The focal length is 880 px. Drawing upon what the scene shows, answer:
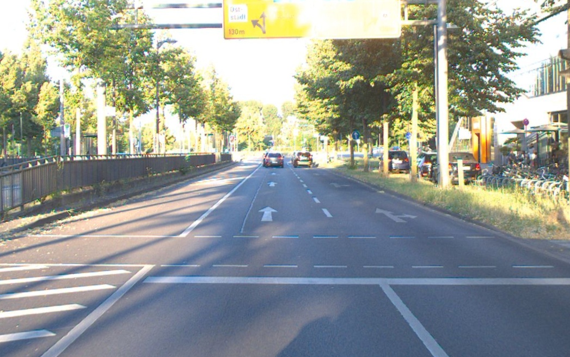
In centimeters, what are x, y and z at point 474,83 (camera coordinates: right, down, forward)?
(791, -379, 3652)

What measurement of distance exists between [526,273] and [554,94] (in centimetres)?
5070

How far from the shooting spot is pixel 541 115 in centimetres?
6185

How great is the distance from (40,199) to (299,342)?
14.5 metres

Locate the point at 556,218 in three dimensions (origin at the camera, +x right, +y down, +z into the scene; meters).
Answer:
(5.26, 0.74, 17.00)

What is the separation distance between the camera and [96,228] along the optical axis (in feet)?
56.5

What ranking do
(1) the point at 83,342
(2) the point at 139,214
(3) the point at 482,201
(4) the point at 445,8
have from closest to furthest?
1. (1) the point at 83,342
2. (2) the point at 139,214
3. (3) the point at 482,201
4. (4) the point at 445,8

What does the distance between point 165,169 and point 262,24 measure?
41.5 ft

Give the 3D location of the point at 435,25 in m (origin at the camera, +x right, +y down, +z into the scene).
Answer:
(5.92, -5.70, 34.31)

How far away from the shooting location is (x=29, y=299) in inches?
355

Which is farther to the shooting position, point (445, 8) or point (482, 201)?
point (445, 8)

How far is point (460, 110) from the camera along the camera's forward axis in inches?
1534

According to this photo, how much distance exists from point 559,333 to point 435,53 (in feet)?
90.6

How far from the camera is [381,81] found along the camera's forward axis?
44.0 metres

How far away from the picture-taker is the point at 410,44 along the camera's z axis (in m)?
36.5

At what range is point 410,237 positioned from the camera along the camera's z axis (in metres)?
15.4

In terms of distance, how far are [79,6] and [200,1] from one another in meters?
5.15

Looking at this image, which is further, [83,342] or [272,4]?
[272,4]

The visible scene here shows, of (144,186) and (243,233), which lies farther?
(144,186)

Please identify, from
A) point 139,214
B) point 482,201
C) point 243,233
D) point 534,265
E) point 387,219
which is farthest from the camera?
point 482,201

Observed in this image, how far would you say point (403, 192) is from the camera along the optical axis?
30.7 m

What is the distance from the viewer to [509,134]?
70681 millimetres

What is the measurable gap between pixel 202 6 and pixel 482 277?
22.7m
